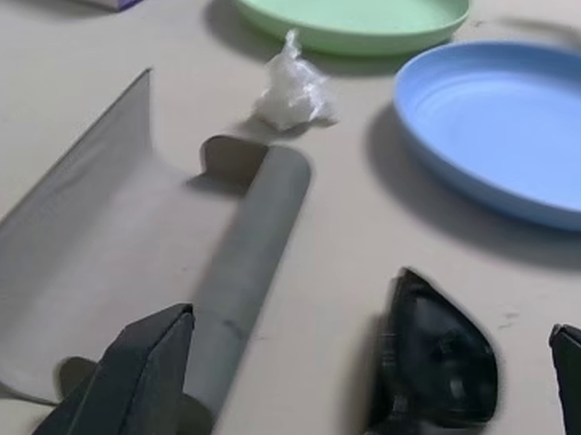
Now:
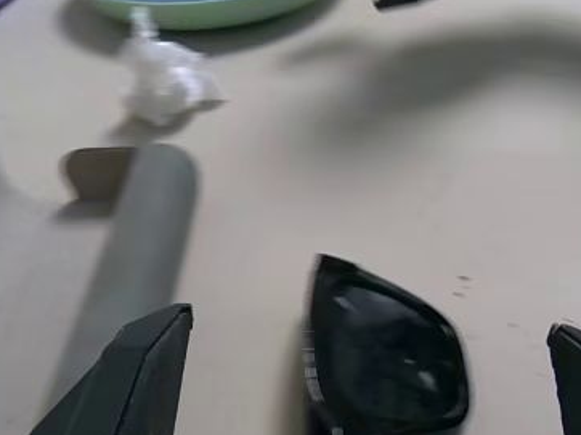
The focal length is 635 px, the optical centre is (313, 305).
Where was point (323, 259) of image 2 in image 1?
[406, 272]
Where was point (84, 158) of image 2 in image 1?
[224, 144]
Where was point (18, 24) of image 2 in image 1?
[168, 11]
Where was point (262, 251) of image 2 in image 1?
[351, 253]
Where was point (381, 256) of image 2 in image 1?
[447, 281]
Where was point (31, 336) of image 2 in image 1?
[158, 274]
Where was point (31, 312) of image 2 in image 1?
[160, 255]
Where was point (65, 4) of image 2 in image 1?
[211, 1]
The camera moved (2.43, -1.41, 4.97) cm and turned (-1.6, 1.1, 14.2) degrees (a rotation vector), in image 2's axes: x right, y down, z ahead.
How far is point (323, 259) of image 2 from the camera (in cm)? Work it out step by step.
Same point in image 1: (406, 272)
Lens distortion: small
With the camera's turn undone = (406, 272) rotated by (1.6, -1.1, -14.2) degrees = (381, 234)
Disparity in x = 381 - 323 = 58 px
Pixels from centre = 381 - 313 = 68 px
Depth = (focal length · move right - pixels from centre · move ahead) / disparity = (635 · 2.43 - 68 · 4.97) / 58 = (1543.05 - 337.96) / 58 = 1205.09 / 58 = 20.8 cm
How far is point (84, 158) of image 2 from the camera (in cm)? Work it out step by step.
Same point in image 1: (224, 144)
Lens distortion: small
With the camera's turn undone = (224, 144) rotated by (1.6, -1.1, -14.2) degrees = (172, 153)
Disparity in x = 172 - 84 = 88 px
Pixels from centre = 172 - 313 = -141 px
Depth = (focal length · move right - pixels from centre · move ahead) / disparity = (635 · 2.43 - (-141) · 4.97) / 88 = (1543.05 - (-700.77)) / 88 = 2243.82 / 88 = 25.5 cm
